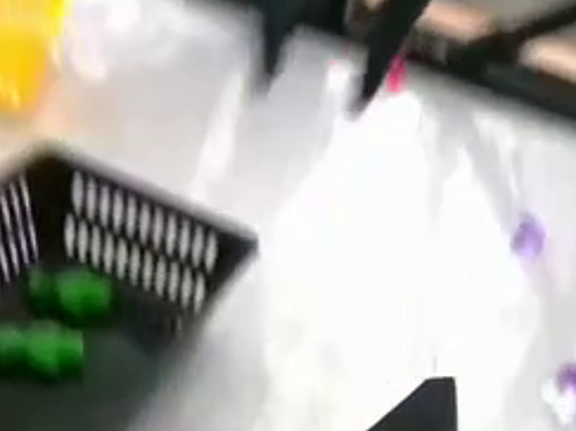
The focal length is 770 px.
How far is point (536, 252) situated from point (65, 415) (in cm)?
31.3

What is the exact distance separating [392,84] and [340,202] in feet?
0.603

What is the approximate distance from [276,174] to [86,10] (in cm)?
21.2

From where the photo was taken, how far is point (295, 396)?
0.373 m

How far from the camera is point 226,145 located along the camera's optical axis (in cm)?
52.5

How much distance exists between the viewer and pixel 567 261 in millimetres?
507

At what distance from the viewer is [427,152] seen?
576 millimetres

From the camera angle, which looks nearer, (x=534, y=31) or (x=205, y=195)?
(x=205, y=195)

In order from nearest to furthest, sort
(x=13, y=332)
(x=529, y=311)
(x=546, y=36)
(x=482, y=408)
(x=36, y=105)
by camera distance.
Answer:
(x=13, y=332) < (x=482, y=408) < (x=529, y=311) < (x=36, y=105) < (x=546, y=36)

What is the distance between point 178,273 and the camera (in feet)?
1.288

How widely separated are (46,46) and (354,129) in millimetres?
207

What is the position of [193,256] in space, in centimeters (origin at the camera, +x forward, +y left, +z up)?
(38.6, 4.3, -2.0)

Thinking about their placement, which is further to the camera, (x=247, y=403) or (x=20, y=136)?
(x=20, y=136)

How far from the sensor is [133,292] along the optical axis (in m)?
0.402

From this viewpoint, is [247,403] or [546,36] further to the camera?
[546,36]

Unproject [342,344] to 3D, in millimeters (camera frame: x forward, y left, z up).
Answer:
(406, -29, -68)

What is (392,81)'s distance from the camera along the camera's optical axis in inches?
25.63

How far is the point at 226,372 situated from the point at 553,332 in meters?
0.201

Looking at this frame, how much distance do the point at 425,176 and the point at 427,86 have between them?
0.137 m

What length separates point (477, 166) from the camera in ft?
1.893

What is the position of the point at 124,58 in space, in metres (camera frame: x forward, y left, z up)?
(0.580, 0.107, 0.108)

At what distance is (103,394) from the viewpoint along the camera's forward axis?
0.352 m

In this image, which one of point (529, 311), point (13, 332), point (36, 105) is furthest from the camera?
point (36, 105)
